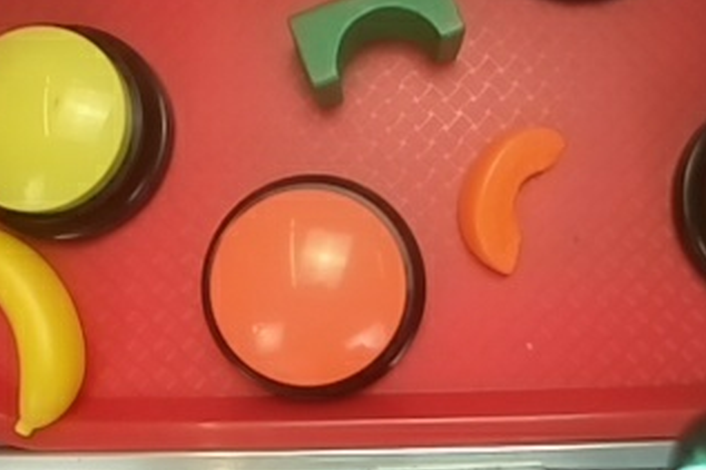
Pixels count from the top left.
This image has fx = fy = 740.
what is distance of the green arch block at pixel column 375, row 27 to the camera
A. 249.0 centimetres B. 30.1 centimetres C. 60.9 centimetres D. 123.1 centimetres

B. 30.1 centimetres

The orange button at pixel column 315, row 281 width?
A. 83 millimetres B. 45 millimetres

A. 83 millimetres

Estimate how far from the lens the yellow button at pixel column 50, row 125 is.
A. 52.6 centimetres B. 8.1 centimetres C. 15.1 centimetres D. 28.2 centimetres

D. 28.2 centimetres

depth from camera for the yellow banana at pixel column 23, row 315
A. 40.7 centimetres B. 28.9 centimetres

B. 28.9 centimetres

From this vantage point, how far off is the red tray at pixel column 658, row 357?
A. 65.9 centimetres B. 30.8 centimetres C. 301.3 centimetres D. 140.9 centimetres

B. 30.8 centimetres

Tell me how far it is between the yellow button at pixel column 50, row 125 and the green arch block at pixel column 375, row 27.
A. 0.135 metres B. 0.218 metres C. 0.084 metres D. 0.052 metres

A. 0.135 metres

